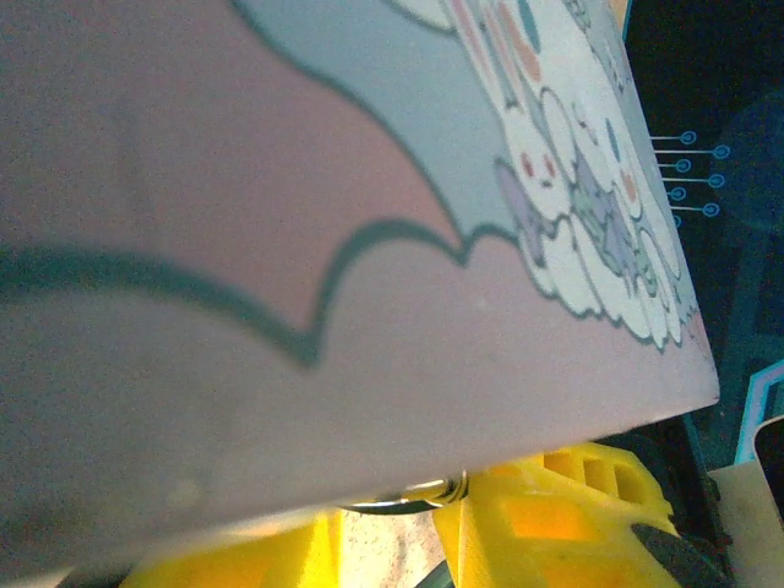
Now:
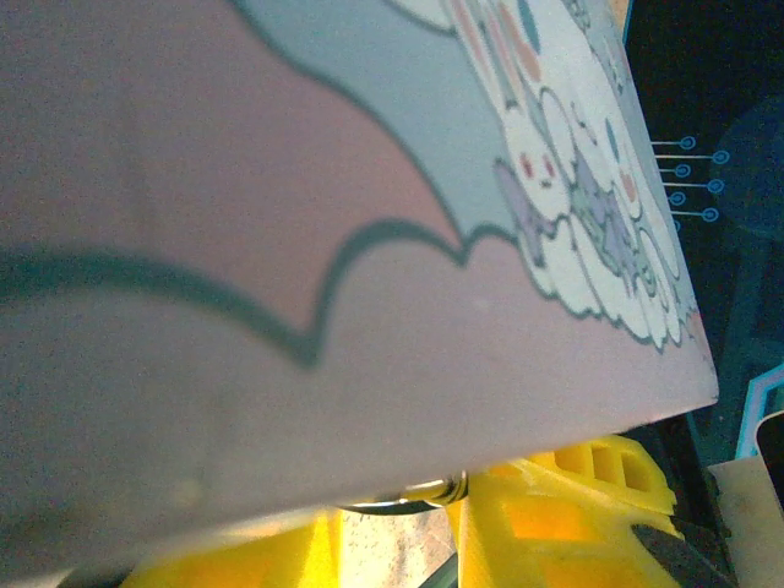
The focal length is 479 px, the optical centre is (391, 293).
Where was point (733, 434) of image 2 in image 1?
[733, 433]
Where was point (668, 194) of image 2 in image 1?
[668, 189]
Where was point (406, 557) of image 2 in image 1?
[406, 554]
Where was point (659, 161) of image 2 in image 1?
[660, 156]
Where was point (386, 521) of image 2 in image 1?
[386, 518]
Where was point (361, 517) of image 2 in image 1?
[361, 515]
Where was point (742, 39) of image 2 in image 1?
[743, 33]
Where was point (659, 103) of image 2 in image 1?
[659, 98]
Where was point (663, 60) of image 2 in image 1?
[663, 55]
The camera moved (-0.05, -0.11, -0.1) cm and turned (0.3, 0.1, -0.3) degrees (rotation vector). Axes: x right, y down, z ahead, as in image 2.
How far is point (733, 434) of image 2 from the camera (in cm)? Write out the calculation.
Same point in image 1: (733, 433)
Lens distortion: small
With the camera's turn undone = (733, 433) rotated by (-0.3, -0.1, 0.3) degrees = (732, 437)
Parallax in y = 437 − 434 = 3 px, too small to triangulate
Depth by eye ≈ 56.6 cm
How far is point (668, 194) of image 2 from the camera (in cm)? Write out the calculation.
Same point in image 1: (668, 189)
Lens distortion: small
With the camera's turn undone = (668, 189) rotated by (-0.3, -0.1, 0.3) degrees = (667, 193)
Parallax in x = 667 − 668 = -1 px, too small to triangulate
Depth by eye ≈ 62.7 cm
